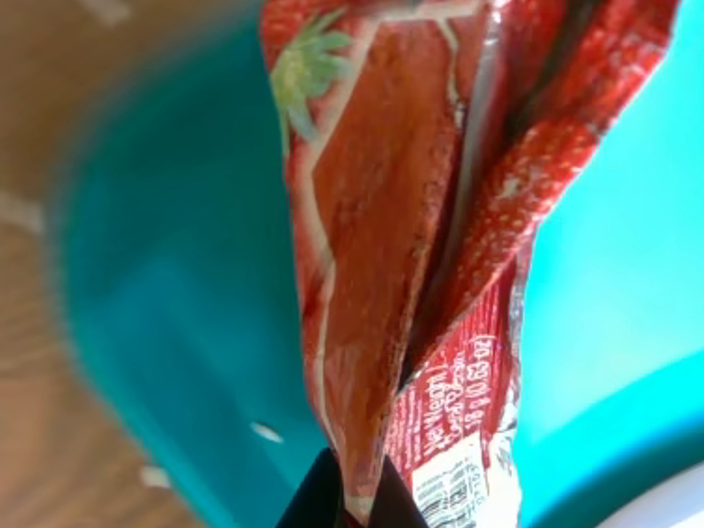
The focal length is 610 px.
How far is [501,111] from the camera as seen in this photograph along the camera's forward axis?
3.27 inches

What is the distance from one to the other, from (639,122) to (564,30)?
4.2 cm

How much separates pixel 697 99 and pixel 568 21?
0.156ft

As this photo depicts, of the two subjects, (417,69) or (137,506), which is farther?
(137,506)

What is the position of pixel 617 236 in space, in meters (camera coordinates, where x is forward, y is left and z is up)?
(0.124, -0.054, 0.006)

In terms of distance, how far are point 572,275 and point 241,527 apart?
4.02 inches

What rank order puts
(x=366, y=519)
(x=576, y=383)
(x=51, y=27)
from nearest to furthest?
(x=366, y=519) < (x=51, y=27) < (x=576, y=383)

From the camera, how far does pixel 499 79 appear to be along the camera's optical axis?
0.082 meters

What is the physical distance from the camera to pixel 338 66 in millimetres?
87

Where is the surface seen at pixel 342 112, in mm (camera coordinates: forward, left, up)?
(87, 1, 22)

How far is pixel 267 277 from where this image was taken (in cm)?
13.0

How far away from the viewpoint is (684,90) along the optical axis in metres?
0.112

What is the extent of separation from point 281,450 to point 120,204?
0.067 metres

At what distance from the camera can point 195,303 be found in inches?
5.19

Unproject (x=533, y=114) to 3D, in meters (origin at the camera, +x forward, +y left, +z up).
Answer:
(0.083, -0.025, 0.021)

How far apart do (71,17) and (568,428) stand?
0.136 m

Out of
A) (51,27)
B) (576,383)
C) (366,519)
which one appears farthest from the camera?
(576,383)

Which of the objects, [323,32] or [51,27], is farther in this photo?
[51,27]

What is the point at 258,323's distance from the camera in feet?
0.439

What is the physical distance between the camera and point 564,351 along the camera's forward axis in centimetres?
13.4

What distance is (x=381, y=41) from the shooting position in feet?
0.278

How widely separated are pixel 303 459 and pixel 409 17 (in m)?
0.104

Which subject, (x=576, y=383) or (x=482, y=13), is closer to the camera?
(x=482, y=13)
